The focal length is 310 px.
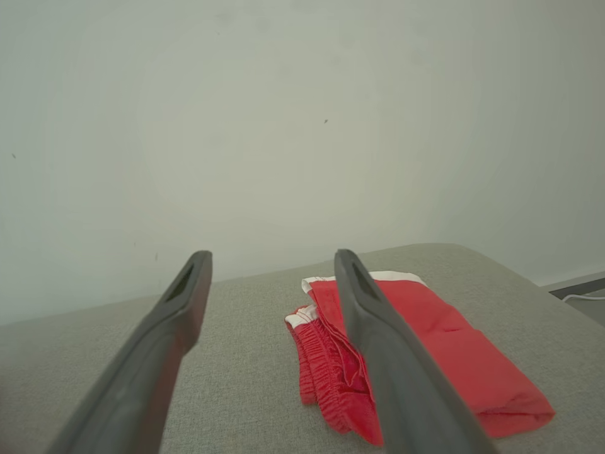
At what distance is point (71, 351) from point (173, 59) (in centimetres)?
44.8

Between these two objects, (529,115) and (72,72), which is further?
(529,115)

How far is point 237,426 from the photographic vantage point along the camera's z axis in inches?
9.14

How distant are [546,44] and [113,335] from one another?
864mm

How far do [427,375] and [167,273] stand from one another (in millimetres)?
623

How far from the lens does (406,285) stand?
317 mm

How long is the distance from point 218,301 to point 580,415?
0.36m

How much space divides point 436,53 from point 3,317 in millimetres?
990

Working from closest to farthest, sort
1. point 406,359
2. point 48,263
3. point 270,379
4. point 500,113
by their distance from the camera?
point 406,359
point 270,379
point 48,263
point 500,113

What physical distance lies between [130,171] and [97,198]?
0.08 meters

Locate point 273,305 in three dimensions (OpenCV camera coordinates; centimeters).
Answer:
(-3.7, 9.6, 37.5)

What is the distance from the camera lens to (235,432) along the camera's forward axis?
228 mm

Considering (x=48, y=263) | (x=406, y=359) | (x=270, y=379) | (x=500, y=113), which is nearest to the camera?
(x=406, y=359)

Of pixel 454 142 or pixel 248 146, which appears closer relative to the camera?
pixel 248 146

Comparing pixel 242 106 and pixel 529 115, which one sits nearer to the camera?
pixel 242 106

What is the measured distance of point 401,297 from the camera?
300 mm

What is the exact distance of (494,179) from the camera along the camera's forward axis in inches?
25.95

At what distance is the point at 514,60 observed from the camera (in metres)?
0.58

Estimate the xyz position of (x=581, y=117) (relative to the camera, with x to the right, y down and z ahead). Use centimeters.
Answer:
(57.5, -22.6, 64.9)

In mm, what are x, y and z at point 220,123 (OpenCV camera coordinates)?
(-144, -181, 529)

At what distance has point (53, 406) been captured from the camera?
0.26m

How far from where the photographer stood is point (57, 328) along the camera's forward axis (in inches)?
15.21

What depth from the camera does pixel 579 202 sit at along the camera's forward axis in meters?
0.72
